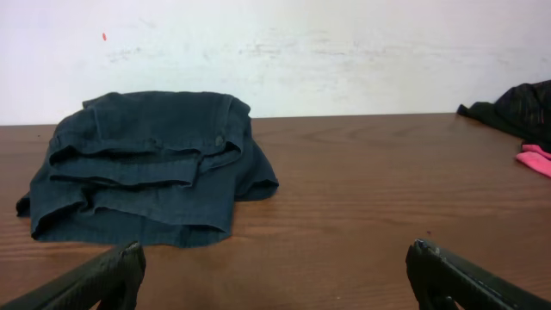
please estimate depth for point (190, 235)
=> 0.310 m
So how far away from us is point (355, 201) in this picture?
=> 0.387 m
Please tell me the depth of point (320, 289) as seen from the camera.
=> 0.271 m
